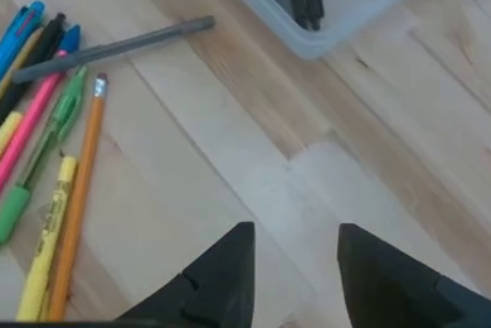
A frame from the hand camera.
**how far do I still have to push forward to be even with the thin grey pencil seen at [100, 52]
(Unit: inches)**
Approx. 8.3 inches.

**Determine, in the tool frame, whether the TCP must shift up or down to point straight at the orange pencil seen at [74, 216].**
Down.

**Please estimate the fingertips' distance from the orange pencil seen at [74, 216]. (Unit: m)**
Approx. 0.195 meters.

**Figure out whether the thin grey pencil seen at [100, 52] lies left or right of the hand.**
Left.

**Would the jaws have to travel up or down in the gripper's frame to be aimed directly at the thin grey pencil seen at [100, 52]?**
Up.

